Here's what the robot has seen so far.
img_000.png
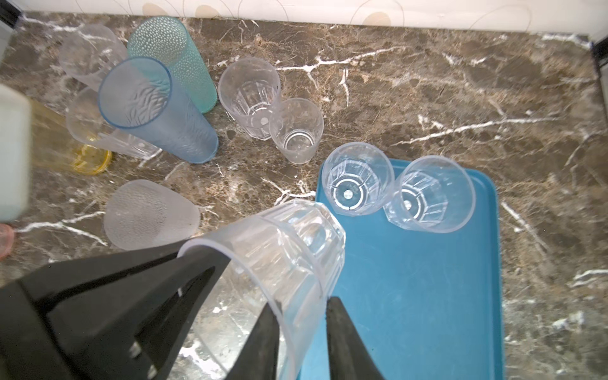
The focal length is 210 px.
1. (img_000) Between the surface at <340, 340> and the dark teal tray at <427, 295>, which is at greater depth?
The dark teal tray at <427, 295>
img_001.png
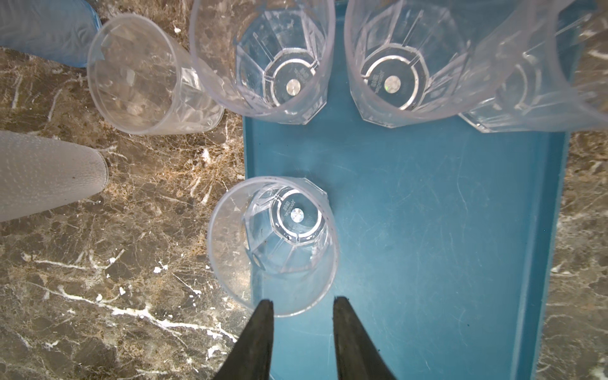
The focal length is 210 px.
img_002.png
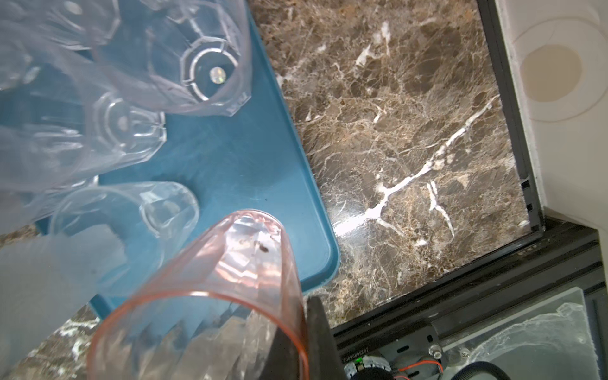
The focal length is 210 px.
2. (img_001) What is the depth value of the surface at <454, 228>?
19.7cm
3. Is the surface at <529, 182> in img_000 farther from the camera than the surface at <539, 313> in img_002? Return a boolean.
True
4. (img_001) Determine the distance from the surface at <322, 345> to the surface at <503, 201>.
22.1cm
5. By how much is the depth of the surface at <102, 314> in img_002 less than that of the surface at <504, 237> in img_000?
8.4cm
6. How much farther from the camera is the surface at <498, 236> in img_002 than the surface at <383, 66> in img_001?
6.8cm
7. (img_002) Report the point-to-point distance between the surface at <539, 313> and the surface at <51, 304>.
50.0cm
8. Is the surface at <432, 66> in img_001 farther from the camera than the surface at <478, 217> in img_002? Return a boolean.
False
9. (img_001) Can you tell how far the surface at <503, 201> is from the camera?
18.8cm
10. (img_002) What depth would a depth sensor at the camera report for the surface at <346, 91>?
21.4cm
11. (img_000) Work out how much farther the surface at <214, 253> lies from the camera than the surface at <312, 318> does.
2.2cm
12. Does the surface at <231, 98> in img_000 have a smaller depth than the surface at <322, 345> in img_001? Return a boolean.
False
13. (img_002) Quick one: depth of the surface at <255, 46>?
19.8cm
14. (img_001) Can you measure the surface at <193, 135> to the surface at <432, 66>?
23.4cm
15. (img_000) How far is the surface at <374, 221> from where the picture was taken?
32.7cm
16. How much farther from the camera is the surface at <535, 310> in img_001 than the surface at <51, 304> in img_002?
3.7cm
